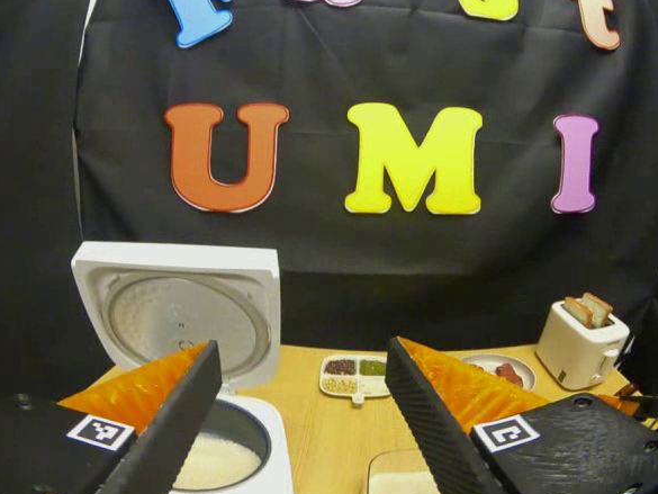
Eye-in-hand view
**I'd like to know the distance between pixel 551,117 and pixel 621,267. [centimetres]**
About 50.0 cm.

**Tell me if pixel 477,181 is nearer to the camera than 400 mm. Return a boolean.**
False

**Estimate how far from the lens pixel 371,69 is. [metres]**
About 0.740 m.

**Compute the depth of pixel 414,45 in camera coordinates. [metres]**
About 0.707 m.

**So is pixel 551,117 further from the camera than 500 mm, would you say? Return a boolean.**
True

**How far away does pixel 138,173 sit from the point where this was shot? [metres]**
About 0.816 m.

